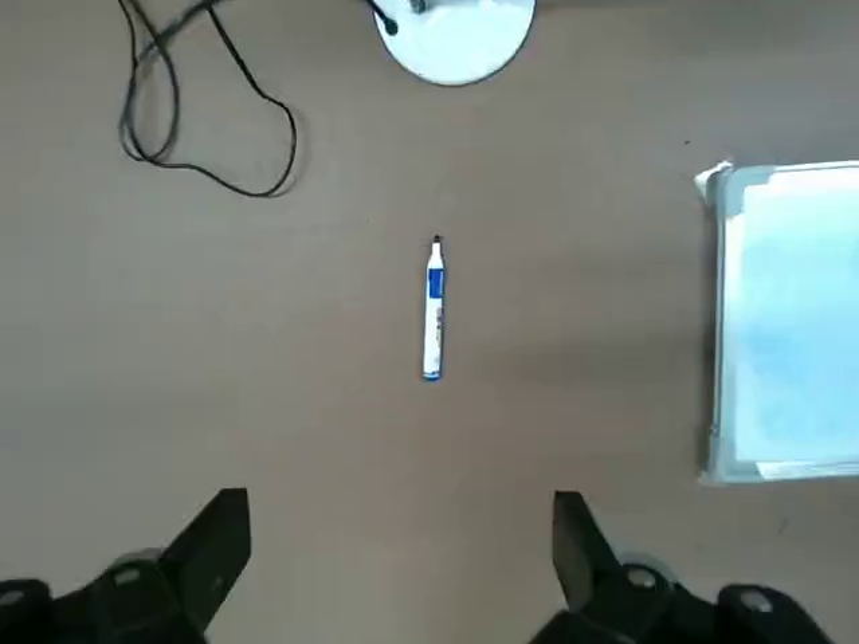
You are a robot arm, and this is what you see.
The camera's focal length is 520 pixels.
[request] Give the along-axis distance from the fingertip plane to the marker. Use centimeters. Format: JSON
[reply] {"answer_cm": 34}
